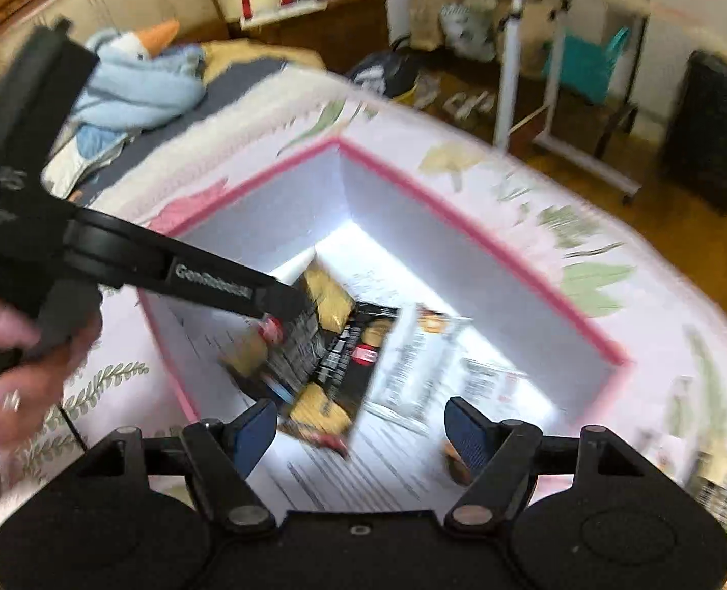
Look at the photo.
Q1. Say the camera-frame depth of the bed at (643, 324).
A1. 29.9 centimetres

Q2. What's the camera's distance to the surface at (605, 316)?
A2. 31.1 centimetres

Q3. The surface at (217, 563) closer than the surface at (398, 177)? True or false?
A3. true

